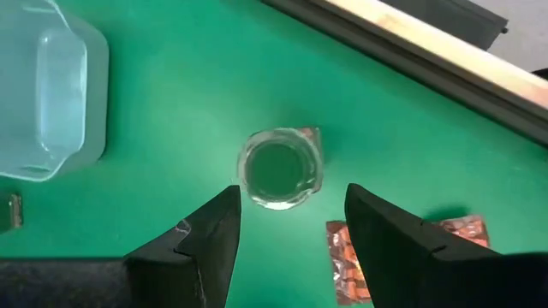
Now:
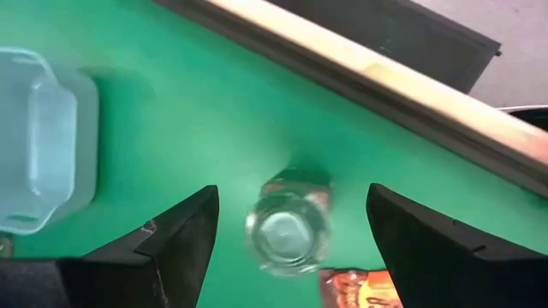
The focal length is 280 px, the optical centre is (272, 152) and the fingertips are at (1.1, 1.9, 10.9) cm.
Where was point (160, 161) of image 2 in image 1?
[167, 119]
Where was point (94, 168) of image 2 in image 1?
[104, 124]
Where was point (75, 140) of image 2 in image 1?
[86, 96]
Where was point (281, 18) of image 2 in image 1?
out of view
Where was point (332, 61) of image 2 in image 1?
[345, 12]
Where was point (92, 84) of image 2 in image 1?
[103, 37]
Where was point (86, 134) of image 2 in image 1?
[96, 87]
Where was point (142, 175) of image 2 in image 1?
[150, 134]
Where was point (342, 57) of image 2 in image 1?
[355, 9]
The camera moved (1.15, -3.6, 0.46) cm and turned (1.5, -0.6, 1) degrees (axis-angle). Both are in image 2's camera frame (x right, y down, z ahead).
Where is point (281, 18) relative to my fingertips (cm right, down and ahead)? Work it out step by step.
In image 1: out of view, so can't triangulate
Depth ≈ 23.3 cm
Right of the camera = (x − centre x) × depth ÷ focal length = (281 − 272) × 23.3 ÷ 280 = 0.7 cm
Down from the camera = (y − centre y) × depth ÷ focal length = (18 − 152) × 23.3 ÷ 280 = -11.2 cm
Offset = (right, down, depth) − fingertips = (0.7, -11.2, 23.3) − (1.1, 1.9, 10.9) = (-0.4, -13.1, 12.4) cm
Would closing now pinch that exact spot? no
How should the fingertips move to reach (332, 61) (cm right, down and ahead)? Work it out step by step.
In image 1: (345, 12)
Lens distortion: small
Corrected for the turn = (345, 12) rotated by (-1.5, 0.6, -1) degrees = (345, 19)
Shift in y = 19 − 61 = -42 px
Pixels from centre = 19 − 152 = -133 px
Depth = (focal length × move down − pixels from centre × move ahead) ÷ shift = (280 × (-3.6) − (-133) × 0.46) ÷ (-42) = (-1008 − (-61.18)) ÷ (-42) = -946.82 ÷ (-42) = 22.5 cm
Right of the camera = (x − centre x) × depth ÷ focal length = (332 − 272) × 22.5 ÷ 280 = 4.8 cm
Down from the camera = (y − centre y) × depth ÷ focal length = (61 − 152) × 22.5 ÷ 280 = -7.3 cm
Offset = (right, down, depth) − fingertips = (4.8, -7.3, 22.5) − (1.1, 1.9, 10.9) = (3.7, -9.2, 11.6) cm
Would closing now pinch that exact spot? no
